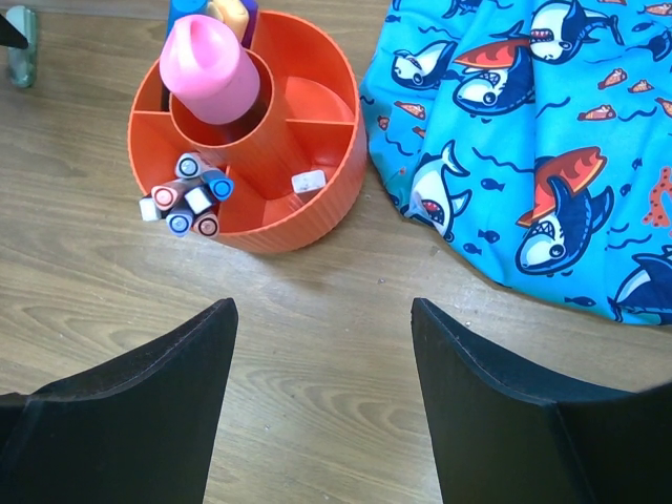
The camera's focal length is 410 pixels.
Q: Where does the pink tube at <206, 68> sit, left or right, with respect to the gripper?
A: left
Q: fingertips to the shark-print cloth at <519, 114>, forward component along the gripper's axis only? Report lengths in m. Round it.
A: 0.18
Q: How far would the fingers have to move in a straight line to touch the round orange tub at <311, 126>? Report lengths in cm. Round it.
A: 14
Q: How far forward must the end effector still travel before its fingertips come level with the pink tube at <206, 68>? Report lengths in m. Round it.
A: 0.10
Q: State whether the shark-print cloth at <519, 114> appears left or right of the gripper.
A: right
